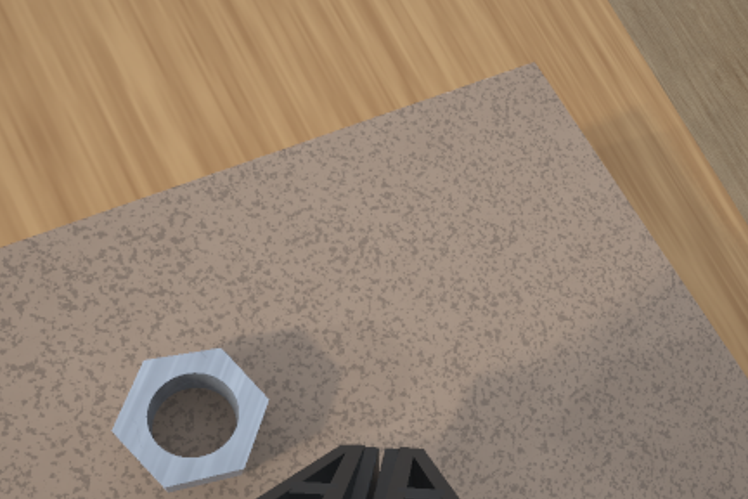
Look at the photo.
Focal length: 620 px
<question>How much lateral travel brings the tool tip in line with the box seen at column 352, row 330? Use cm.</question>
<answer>1.0 to the left</answer>
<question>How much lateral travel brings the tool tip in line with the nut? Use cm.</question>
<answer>3.3 to the left</answer>
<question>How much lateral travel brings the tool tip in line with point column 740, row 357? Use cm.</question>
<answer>11.4 to the right</answer>
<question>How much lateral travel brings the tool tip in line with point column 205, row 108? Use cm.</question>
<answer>6.9 to the left</answer>
